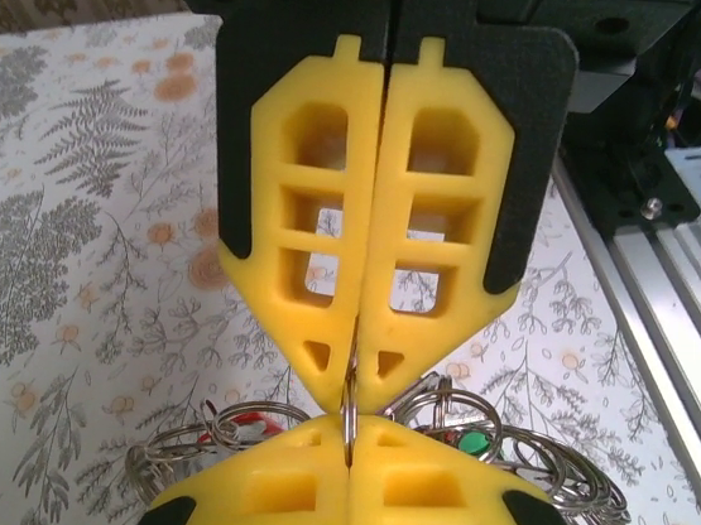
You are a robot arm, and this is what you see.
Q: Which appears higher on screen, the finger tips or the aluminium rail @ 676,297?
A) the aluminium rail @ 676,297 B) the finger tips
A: A
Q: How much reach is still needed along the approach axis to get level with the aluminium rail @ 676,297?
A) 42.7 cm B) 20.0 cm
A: B
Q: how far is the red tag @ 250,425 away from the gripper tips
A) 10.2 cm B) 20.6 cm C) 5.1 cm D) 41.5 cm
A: B
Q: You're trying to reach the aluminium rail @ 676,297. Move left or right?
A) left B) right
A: B
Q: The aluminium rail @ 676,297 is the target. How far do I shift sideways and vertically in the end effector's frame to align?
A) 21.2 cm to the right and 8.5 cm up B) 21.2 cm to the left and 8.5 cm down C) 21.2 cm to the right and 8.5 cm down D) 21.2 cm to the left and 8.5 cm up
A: C
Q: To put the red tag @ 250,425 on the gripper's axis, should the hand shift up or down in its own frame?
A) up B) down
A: B
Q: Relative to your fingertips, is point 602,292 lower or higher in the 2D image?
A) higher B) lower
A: A
